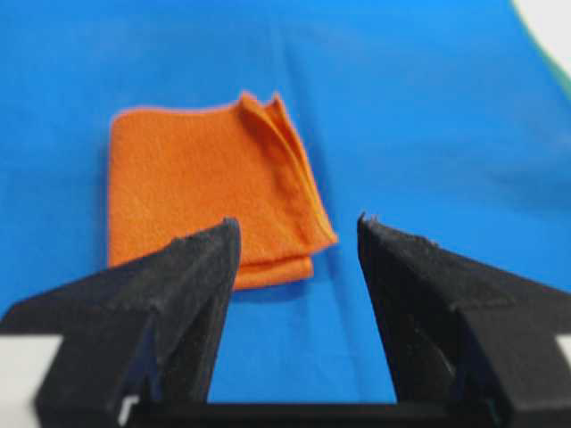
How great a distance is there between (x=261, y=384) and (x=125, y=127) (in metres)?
0.228

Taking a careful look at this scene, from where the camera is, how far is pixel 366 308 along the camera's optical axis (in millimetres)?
375

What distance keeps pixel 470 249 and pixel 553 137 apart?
0.143 metres

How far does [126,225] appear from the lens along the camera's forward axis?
0.393m

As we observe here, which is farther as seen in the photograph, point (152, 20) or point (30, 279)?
point (152, 20)

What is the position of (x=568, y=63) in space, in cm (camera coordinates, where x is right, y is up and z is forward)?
(27.4, 13.7, 52.7)

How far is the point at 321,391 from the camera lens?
0.343m

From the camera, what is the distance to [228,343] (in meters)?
0.358

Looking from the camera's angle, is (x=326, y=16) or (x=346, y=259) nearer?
(x=346, y=259)

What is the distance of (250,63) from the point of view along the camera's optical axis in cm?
50.4

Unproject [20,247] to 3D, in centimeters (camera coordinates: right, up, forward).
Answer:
(-17.6, -2.6, 39.1)

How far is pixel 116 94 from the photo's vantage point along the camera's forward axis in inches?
18.79

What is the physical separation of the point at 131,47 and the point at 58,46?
2.58 inches

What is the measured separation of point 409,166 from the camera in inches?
17.51

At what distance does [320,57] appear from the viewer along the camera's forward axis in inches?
20.17

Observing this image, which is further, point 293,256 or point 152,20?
point 152,20

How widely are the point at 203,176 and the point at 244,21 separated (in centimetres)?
19.0

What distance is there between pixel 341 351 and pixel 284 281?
0.060 metres

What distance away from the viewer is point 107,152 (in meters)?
0.441

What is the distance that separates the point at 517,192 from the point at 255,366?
24.2 cm

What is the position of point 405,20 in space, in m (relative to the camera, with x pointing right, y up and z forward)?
(0.126, 0.184, 0.549)
